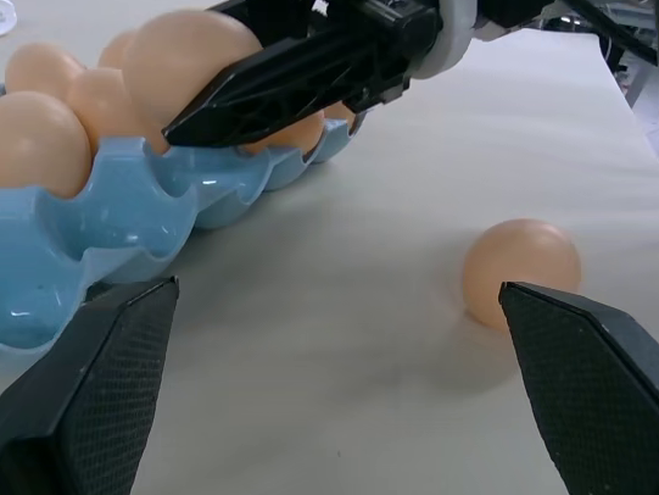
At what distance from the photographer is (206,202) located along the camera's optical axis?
16.2cm

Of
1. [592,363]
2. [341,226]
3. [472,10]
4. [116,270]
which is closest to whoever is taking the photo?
[592,363]

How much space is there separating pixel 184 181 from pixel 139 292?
0.11 meters

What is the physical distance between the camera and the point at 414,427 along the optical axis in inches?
5.31

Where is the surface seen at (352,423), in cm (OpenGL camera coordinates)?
(0.6, -5.0, -13.4)

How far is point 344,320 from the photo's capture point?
16.8cm

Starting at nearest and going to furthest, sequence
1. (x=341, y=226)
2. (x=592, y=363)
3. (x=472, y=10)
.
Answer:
1. (x=592, y=363)
2. (x=472, y=10)
3. (x=341, y=226)

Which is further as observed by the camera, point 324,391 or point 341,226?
point 341,226

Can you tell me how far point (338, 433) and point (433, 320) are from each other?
0.06m

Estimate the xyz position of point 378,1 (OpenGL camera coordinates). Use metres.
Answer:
(0.015, 0.078, -0.156)

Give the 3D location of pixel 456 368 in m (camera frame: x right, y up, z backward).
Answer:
(0.041, -0.039, -0.156)

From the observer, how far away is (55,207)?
0.499 feet

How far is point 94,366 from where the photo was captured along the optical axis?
0.205 feet

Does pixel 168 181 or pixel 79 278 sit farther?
pixel 168 181

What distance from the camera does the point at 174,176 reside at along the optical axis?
0.18 m

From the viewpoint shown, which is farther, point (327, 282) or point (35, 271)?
point (327, 282)

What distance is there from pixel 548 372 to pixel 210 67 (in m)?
0.13

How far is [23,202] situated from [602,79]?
0.51 metres

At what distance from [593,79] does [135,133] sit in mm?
450

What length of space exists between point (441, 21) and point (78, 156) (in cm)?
13.3

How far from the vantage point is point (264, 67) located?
5.90 inches

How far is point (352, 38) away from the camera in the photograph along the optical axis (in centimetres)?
15.8

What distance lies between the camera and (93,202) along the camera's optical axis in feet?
0.54
